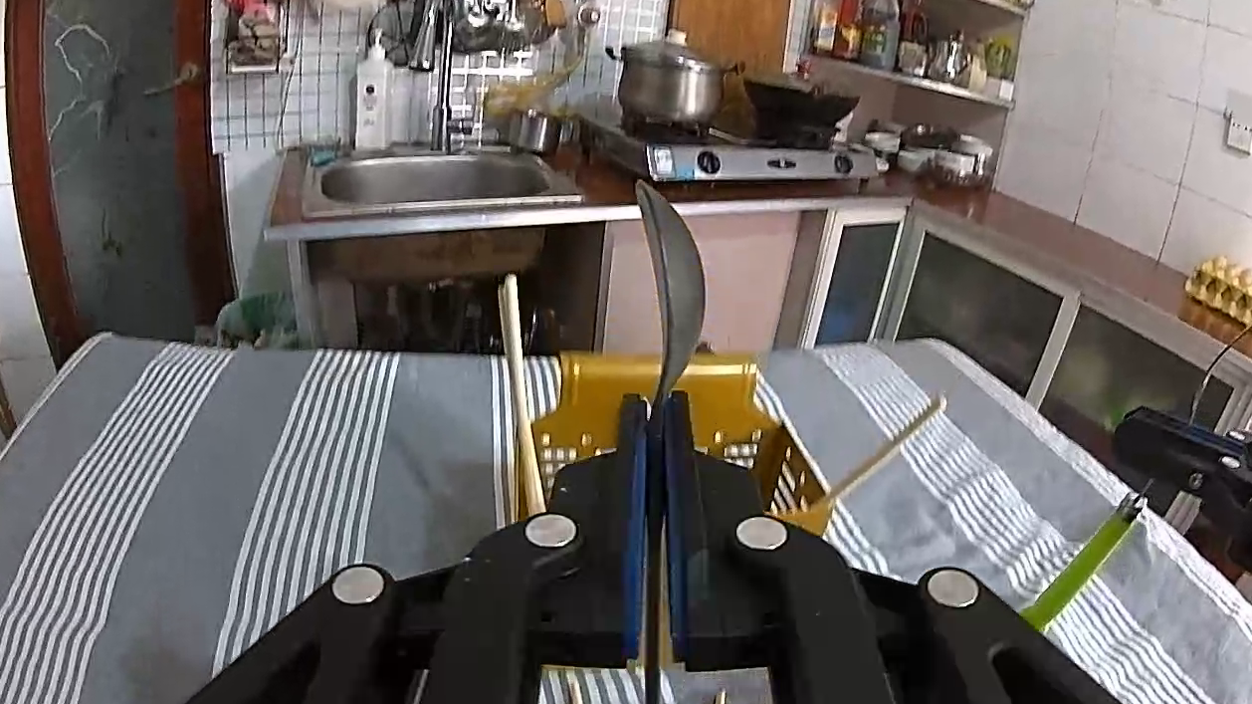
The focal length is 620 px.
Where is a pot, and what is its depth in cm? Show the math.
Position in the image: (666, 84)
Edges: (622, 68), (723, 85)
Size in pixels = sqrt((723 - 622)^2 + (85 - 68)^2) = 102 px
Real size ≈ 22.7 cm
Depth = focal length * real size / size in pixels = 620 * 22.7 / 102 = 138.0 cm
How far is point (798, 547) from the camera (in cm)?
7.3
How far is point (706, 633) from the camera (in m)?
0.063
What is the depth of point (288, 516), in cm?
34.2
